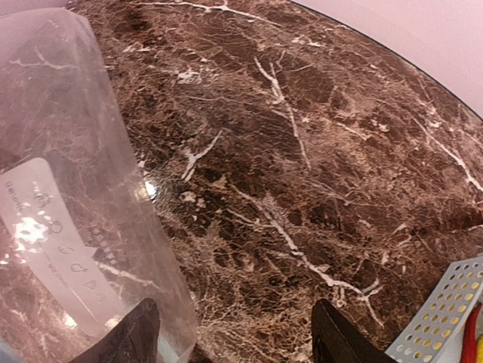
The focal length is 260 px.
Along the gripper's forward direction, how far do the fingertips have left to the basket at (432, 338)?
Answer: 22mm
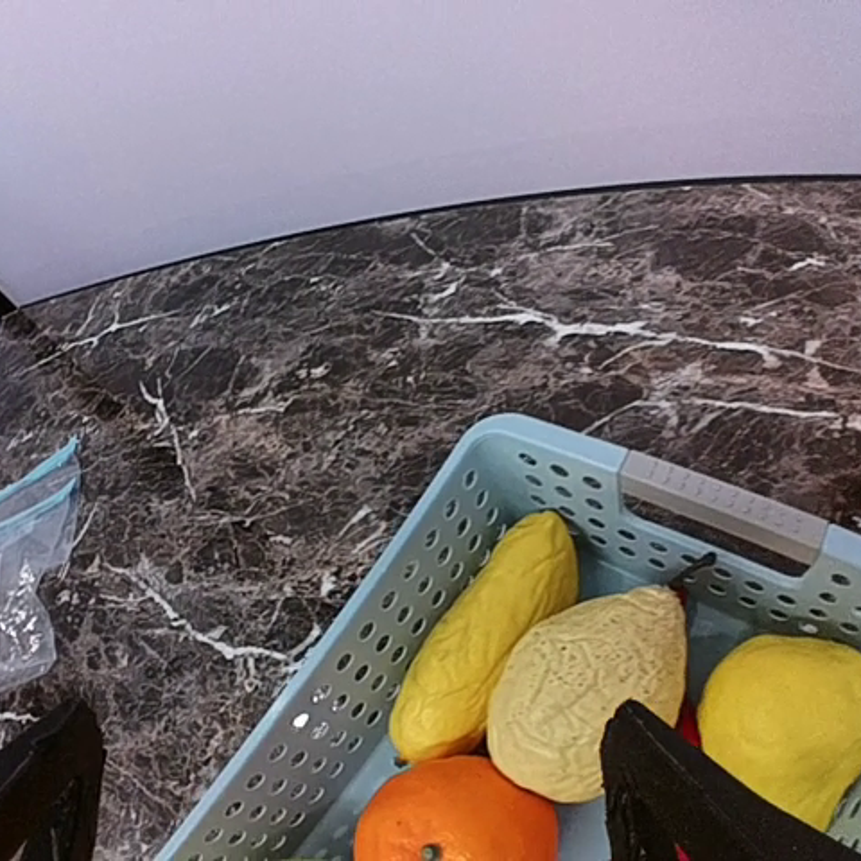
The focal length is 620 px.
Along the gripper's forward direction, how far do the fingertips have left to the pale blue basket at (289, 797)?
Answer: 77mm
